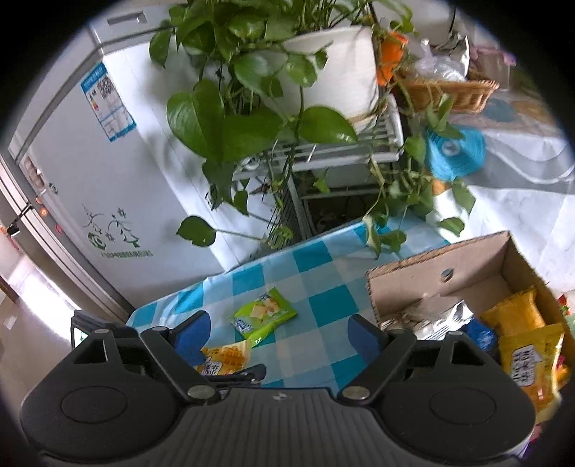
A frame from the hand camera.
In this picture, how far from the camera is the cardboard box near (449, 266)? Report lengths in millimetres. 244 millimetres
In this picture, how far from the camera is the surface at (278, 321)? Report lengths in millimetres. 332 millimetres
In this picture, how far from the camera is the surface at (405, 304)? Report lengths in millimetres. 270 millimetres
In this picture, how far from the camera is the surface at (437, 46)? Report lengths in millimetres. 384 millimetres
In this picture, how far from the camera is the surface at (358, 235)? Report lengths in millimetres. 432 millimetres
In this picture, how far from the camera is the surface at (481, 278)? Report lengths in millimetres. 255 millimetres
